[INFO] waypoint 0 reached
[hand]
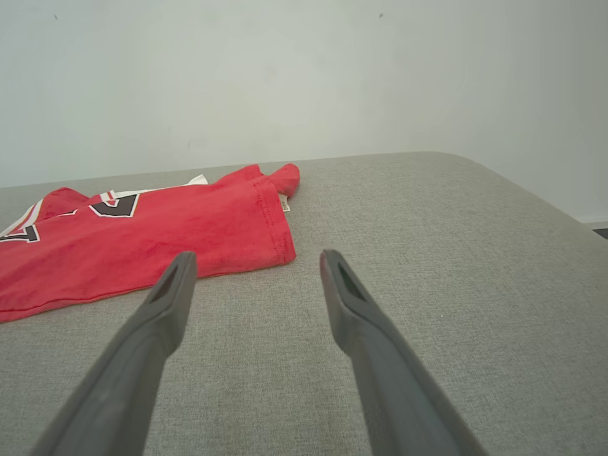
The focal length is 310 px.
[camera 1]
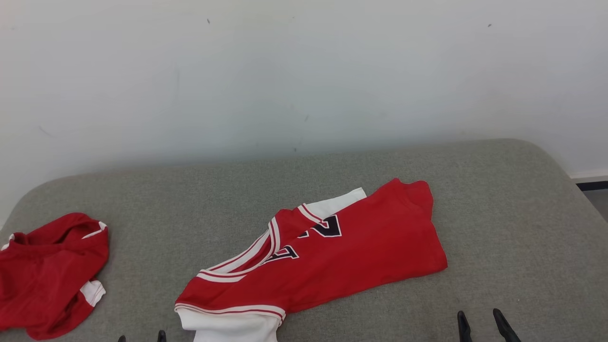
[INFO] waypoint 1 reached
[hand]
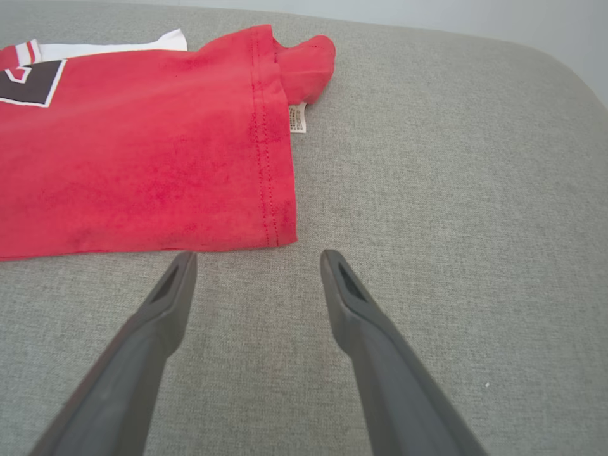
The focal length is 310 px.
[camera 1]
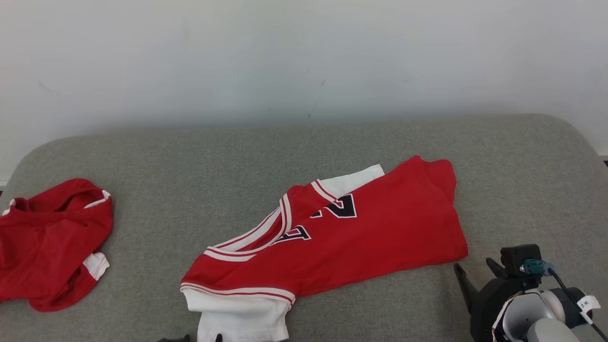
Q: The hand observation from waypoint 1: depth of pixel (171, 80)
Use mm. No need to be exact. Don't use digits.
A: two hundred five millimetres
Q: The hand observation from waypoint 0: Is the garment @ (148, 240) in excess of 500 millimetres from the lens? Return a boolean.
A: false
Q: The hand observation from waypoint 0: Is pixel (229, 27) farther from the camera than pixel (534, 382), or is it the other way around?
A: pixel (229, 27)
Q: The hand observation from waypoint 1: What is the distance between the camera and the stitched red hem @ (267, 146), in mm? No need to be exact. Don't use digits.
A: one hundred sixty-three millimetres
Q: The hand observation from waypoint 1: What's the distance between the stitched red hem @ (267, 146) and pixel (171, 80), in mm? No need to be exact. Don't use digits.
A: ninety-nine millimetres
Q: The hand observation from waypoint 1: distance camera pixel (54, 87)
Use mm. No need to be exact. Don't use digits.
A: one hundred eighty-seven millimetres
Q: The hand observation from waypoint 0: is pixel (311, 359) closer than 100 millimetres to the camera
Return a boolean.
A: false
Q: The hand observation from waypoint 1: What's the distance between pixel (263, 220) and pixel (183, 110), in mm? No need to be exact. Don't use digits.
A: seventy-five millimetres
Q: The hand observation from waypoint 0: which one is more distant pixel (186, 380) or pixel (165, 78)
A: pixel (165, 78)
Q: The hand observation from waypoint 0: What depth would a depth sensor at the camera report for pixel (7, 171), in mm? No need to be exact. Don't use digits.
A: six hundred fifteen millimetres
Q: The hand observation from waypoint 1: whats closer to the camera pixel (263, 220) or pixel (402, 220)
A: pixel (263, 220)
